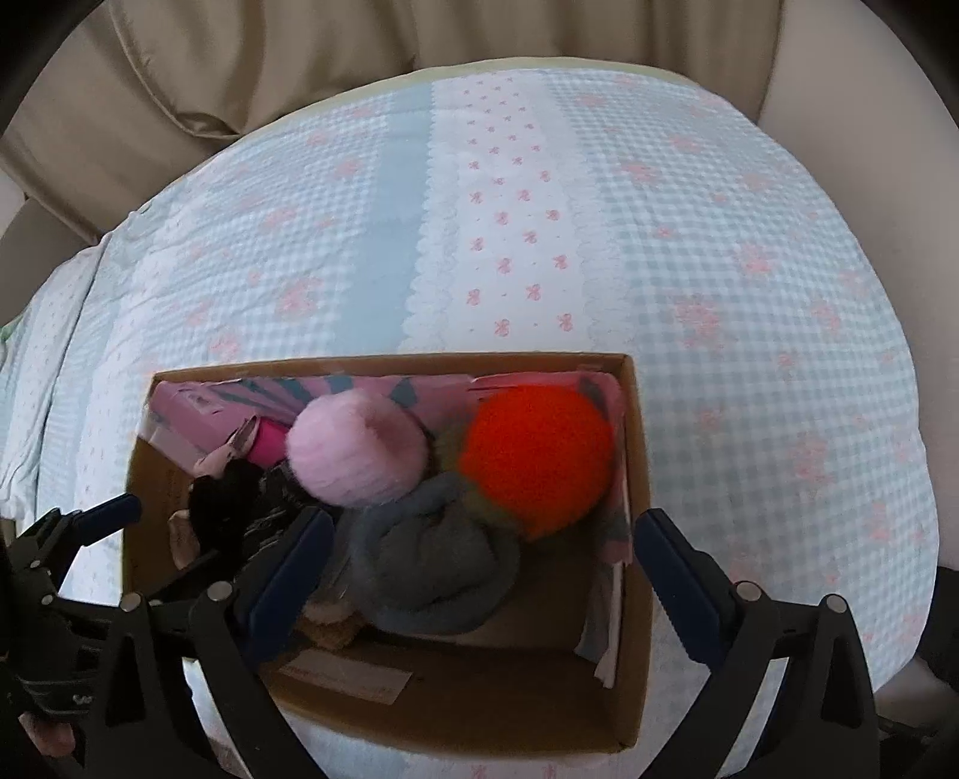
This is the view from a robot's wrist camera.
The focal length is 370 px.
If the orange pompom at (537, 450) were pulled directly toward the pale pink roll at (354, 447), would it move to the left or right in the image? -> left
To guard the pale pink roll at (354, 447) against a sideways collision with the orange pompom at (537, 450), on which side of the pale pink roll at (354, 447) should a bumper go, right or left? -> right
